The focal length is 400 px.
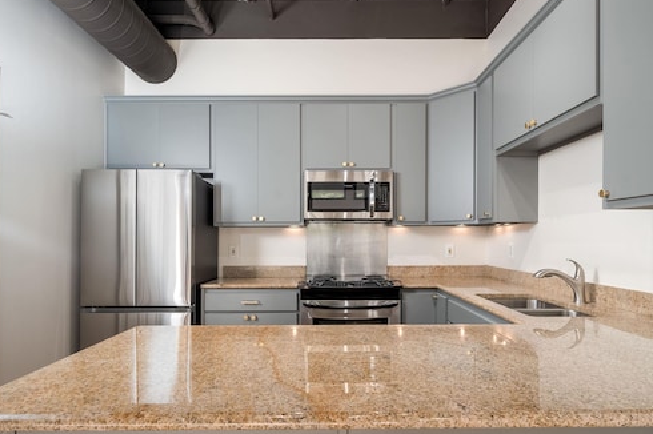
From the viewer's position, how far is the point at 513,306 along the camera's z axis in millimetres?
2484

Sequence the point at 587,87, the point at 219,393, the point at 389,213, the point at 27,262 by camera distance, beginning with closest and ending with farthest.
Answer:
1. the point at 219,393
2. the point at 587,87
3. the point at 27,262
4. the point at 389,213

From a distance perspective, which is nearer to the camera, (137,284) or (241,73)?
(137,284)

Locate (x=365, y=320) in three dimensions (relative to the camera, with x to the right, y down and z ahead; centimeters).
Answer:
(30, 78, 293)

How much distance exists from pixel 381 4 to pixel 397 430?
368 cm

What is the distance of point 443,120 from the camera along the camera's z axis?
330 centimetres

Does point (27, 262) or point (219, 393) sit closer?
point (219, 393)

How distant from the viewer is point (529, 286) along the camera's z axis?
9.03 feet

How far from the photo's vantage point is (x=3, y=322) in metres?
2.35

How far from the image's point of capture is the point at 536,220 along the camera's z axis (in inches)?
110

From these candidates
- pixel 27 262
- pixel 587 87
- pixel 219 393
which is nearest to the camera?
pixel 219 393

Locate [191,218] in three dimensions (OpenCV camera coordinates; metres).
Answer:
(-0.97, 0.02, 2.88)

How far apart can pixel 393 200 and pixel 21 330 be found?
274 centimetres

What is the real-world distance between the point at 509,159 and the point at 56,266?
128 inches

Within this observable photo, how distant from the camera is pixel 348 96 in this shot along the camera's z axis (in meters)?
3.37

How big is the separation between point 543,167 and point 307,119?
184 cm

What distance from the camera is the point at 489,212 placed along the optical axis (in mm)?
2894

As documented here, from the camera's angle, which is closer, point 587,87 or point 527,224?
point 587,87

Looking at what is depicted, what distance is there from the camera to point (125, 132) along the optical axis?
340 cm

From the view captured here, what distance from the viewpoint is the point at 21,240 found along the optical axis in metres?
2.51

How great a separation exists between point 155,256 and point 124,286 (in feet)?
1.03

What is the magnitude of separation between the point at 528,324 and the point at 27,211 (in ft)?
9.54

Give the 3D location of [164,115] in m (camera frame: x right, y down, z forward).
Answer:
(-1.35, -0.84, 3.40)
